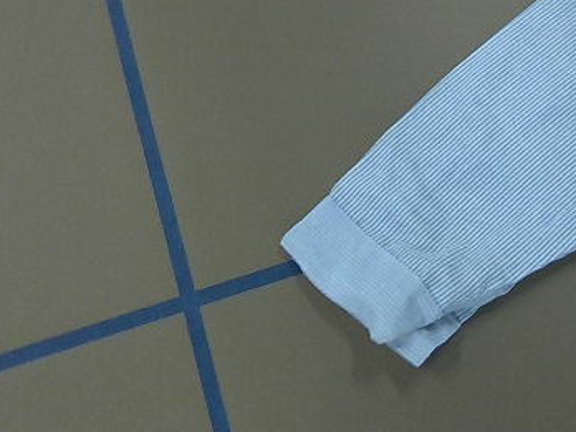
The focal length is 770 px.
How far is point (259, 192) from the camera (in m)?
0.49
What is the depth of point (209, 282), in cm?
47.6
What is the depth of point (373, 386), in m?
0.46
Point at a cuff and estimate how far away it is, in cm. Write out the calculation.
Pixel: (376, 280)
Opposite edges: (299, 220), (436, 346)
Size in pixels = √((436 - 299)² + (346 - 220)²) = 186 px
Actual size ≈ 11.3 cm
Distance = focal length · actual size / size in pixels = 770 · 11.3 / 186 = 46.8 cm
